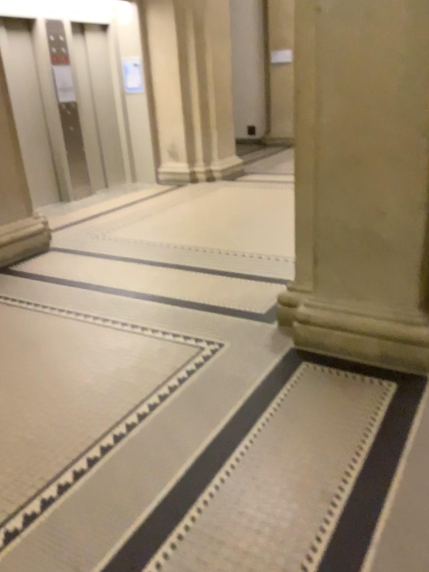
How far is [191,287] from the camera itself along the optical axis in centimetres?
365

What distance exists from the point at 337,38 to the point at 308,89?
304mm

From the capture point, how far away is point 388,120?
220cm

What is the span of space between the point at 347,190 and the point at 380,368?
0.89 metres

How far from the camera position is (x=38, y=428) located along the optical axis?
2248mm

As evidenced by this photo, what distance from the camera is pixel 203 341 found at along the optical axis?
2916 mm

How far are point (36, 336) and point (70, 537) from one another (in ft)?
5.38

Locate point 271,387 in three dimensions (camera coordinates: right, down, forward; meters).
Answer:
(0.28, 0.49, 2.43)

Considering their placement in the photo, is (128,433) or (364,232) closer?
(128,433)

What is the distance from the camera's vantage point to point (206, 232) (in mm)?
4920

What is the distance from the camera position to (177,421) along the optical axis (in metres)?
2.23

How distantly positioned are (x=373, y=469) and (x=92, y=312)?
2124 millimetres

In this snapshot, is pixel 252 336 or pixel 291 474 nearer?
pixel 291 474

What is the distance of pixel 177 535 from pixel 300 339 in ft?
4.36

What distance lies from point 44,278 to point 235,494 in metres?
2.79

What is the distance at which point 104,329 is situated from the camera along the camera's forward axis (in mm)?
3141

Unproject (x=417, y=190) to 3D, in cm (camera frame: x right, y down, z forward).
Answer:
(90, -42, 225)

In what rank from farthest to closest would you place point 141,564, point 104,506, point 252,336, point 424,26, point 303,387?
point 252,336 > point 303,387 > point 424,26 > point 104,506 > point 141,564

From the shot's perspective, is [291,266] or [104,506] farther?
[291,266]

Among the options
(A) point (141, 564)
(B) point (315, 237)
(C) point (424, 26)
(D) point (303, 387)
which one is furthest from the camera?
(B) point (315, 237)

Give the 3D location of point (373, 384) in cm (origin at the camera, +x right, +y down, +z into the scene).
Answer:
(76, 47, 241)

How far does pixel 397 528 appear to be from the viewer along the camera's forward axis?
64.5 inches

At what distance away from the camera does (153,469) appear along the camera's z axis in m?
1.95
